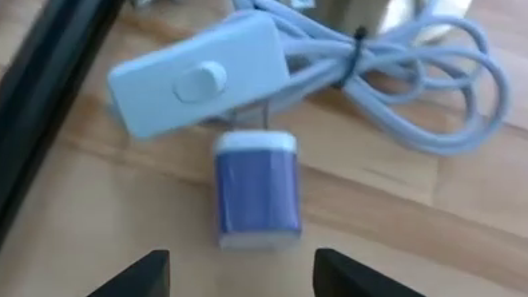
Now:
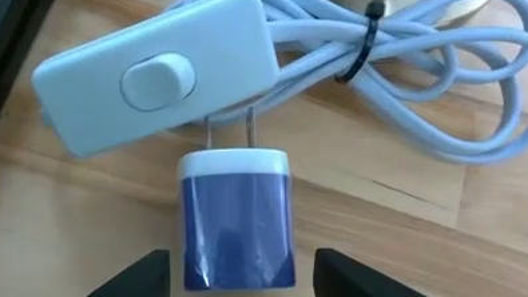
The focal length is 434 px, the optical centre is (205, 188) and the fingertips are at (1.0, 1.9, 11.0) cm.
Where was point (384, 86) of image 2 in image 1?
[369, 91]
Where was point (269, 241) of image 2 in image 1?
[282, 199]
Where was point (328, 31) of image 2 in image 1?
[324, 48]
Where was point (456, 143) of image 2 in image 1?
[428, 137]
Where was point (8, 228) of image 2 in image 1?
[76, 199]
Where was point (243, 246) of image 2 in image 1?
[262, 203]
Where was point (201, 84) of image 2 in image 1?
[231, 84]
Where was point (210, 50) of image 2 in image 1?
[238, 59]
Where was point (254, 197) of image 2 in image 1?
[270, 167]
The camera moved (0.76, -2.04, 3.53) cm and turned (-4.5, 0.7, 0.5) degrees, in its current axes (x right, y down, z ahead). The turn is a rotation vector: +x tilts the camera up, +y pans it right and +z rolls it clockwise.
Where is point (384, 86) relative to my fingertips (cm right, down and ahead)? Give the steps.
Match in image 1: (369, 91)
Lens distortion: small
With the camera's turn undone = (369, 91) rotated by (4.5, -0.7, -0.5) degrees = (365, 54)
Parallax in y = 54 - 86 = -32 px
Pixels from centre = 54 - 188 = -134 px
Depth = (focal length · move down - pixels from centre · move ahead) / parallax = (434 · (-2.04) - (-134) · 3.53) / (-32) = (-885.36 - (-473.02)) / (-32) = -412.34 / (-32) = 12.9 cm
Right of the camera = (x - centre x) · depth / focal length = (384 - 205) · 12.9 / 434 = 5.3 cm
Down from the camera = (y - centre y) · depth / focal length = (86 - 188) · 12.9 / 434 = -3.0 cm
Offset = (right, down, depth) - fingertips = (5.3, -3.0, 12.9) - (1.0, 1.9, 11.0) = (4.3, -4.9, 1.9) cm
Would the fingertips close on that exact spot? no
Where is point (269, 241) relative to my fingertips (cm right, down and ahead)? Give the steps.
Match in image 1: (282, 199)
Lens distortion: small
With the camera's turn undone = (282, 199) rotated by (4.5, -0.7, -0.5) degrees = (277, 164)
Parallax in y = 164 - 241 = -77 px
Pixels from centre = 164 - 188 = -24 px
Depth = (focal length · move down - pixels from centre · move ahead) / parallax = (434 · (-2.04) - (-24) · 3.53) / (-77) = (-885.36 - (-84.72)) / (-77) = -800.64 / (-77) = 10.4 cm
Right of the camera = (x - centre x) · depth / focal length = (269 - 205) · 10.4 / 434 = 1.5 cm
Down from the camera = (y - centre y) · depth / focal length = (241 - 188) · 10.4 / 434 = 1.3 cm
Offset = (right, down, depth) - fingertips = (1.5, 1.3, 10.4) - (1.0, 1.9, 11.0) = (0.5, -0.6, -0.6) cm
Would the fingertips close on that exact spot? yes
